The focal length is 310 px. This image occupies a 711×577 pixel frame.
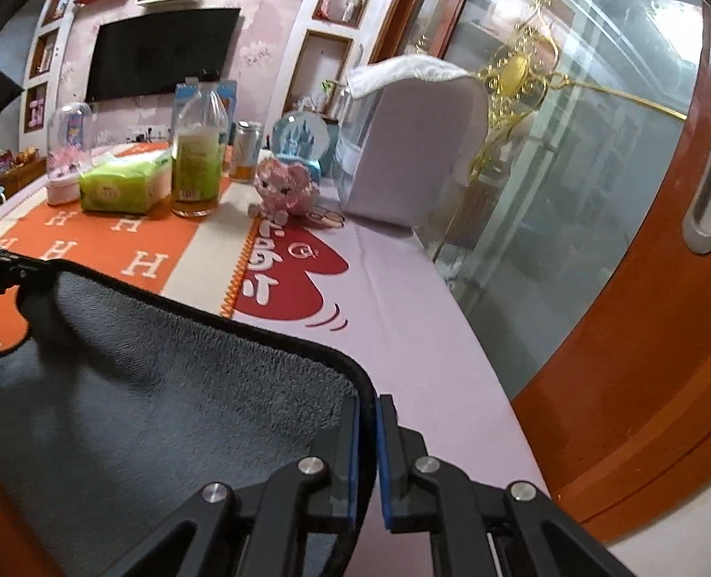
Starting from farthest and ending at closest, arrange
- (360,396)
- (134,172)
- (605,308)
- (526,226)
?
(526,226), (134,172), (605,308), (360,396)

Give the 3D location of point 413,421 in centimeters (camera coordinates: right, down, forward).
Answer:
(4.5, 10.1, 22.1)

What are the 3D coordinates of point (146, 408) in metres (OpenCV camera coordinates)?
(-0.127, 0.067, 0.146)

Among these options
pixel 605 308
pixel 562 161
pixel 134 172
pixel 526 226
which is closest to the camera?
pixel 605 308

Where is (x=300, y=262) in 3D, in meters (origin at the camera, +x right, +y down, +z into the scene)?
(-0.065, -0.031, 0.364)

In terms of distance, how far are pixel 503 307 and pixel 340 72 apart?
185.6 centimetres

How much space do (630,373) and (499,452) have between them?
12.8 centimetres

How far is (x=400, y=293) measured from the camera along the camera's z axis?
367mm

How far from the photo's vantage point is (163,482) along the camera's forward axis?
0.117 m

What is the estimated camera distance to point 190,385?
0.154 meters

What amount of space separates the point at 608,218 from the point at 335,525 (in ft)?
1.492

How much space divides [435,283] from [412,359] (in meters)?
0.164

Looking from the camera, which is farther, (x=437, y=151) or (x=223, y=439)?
(x=437, y=151)

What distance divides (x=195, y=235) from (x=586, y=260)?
20.27 inches

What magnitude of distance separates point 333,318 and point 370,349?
0.047 meters

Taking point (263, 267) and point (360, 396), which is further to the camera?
point (263, 267)

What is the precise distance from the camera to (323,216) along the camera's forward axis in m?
0.494

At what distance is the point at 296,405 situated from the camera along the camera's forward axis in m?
0.131

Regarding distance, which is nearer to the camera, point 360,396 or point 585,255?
point 360,396

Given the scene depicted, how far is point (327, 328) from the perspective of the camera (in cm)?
28.3

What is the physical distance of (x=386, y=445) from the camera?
0.081m

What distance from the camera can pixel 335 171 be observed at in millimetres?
530

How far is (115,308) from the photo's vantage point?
16.7 centimetres
